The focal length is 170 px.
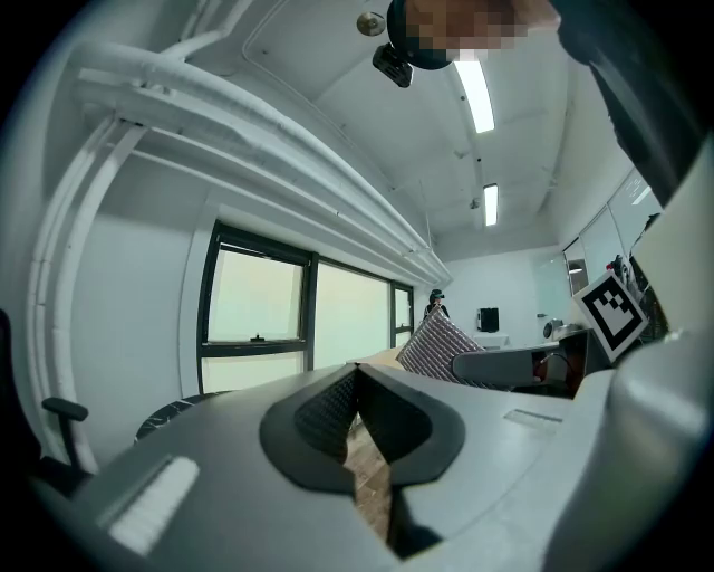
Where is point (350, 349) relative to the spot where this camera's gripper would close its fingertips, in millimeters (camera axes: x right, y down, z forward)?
(-76, 762, 1870)

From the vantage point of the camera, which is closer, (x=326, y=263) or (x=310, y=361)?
(x=310, y=361)

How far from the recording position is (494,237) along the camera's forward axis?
126.04 inches

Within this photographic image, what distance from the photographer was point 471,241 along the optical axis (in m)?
3.57

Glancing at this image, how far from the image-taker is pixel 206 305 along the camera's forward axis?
906 mm

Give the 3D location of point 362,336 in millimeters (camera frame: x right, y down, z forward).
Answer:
(75, 720, 2174)

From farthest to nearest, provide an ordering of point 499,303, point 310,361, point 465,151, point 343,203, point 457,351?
point 499,303
point 465,151
point 310,361
point 343,203
point 457,351

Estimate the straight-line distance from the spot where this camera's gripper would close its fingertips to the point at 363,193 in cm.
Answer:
118.2

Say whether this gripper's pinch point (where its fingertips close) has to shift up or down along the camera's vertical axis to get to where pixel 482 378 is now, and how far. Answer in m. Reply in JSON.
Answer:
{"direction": "down", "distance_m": 0.033}

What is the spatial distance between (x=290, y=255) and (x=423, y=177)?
2.31 metres

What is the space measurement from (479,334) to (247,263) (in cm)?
369.5

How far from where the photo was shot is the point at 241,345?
1.06 metres

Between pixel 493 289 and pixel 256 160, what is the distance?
4.25 meters

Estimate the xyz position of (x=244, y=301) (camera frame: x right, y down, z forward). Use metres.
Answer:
(-0.878, 0.145, 1.181)

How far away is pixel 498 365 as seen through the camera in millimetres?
112

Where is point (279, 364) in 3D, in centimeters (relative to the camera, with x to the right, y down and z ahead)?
(-67.0, 71.6, 130.8)

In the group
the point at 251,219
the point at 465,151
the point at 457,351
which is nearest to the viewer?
the point at 457,351

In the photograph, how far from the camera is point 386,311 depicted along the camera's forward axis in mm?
2702

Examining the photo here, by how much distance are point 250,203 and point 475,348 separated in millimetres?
1296

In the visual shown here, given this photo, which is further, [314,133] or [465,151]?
[465,151]

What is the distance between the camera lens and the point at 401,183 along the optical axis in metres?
2.40

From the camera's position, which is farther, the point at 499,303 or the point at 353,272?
the point at 499,303

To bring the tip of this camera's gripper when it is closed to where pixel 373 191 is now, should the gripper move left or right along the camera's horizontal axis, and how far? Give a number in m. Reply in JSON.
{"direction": "right", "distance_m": 0.111}

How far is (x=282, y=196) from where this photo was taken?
1.14 m

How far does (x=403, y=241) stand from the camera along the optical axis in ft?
6.20

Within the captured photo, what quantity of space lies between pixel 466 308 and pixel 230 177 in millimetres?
4294

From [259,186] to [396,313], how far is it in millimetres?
2668
